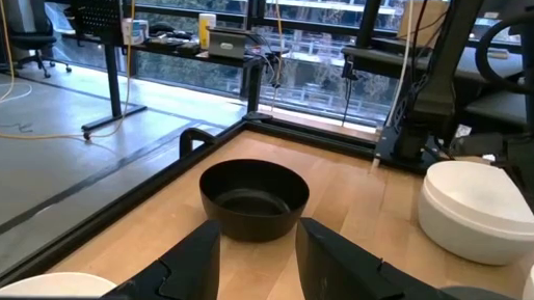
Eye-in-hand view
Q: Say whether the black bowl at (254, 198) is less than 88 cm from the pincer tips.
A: Yep.
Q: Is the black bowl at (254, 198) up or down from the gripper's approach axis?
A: Down.
